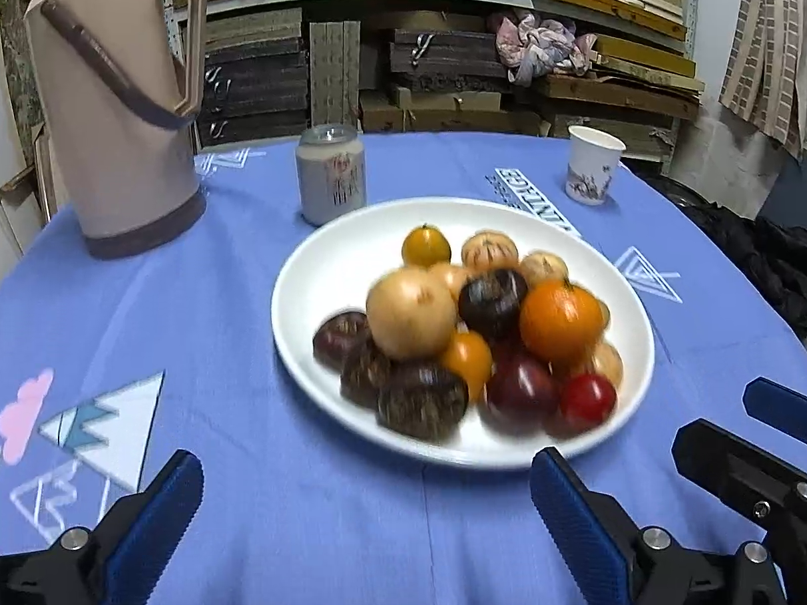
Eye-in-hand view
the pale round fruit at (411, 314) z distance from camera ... 18.4cm
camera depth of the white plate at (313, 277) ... 29.2cm
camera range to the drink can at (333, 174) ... 34.7cm
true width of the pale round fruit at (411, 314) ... 4.3cm
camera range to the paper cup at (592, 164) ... 39.2cm
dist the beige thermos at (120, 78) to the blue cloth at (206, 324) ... 23.8cm
